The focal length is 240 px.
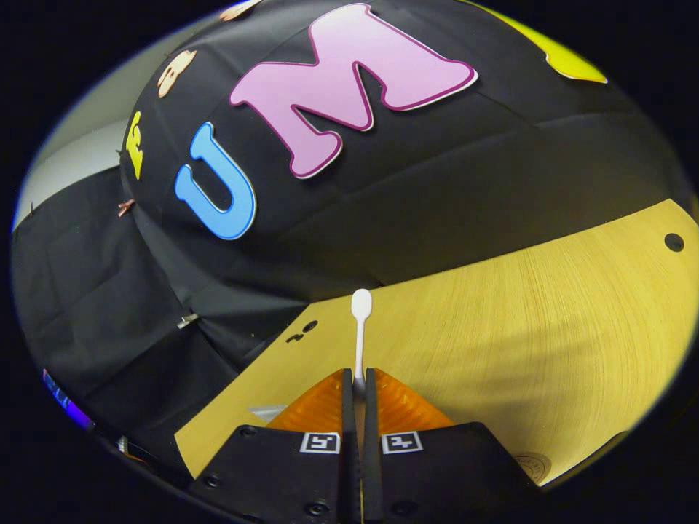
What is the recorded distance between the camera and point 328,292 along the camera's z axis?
644 mm

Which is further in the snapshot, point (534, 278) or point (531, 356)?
point (534, 278)

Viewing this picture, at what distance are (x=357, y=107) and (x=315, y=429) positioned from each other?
1.334 ft

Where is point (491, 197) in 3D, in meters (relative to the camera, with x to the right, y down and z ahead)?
(0.222, -0.117, 0.308)

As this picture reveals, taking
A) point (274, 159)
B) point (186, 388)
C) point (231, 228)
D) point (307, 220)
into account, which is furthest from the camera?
point (186, 388)

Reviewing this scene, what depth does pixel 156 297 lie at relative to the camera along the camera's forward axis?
2.512ft

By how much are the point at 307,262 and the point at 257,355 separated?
0.65 m

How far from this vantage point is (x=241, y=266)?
2.274 feet

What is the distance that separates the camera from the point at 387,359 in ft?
1.03

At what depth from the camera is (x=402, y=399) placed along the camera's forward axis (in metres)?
0.10

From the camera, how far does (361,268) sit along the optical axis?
0.53 m

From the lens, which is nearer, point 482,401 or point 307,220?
point 482,401

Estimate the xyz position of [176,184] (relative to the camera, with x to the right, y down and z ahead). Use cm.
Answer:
(-52.5, -27.3, 53.3)

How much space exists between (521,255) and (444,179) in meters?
0.20

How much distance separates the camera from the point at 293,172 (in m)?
0.40

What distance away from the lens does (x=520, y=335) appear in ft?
0.66

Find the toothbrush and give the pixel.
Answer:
(360, 331)

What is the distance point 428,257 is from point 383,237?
100mm
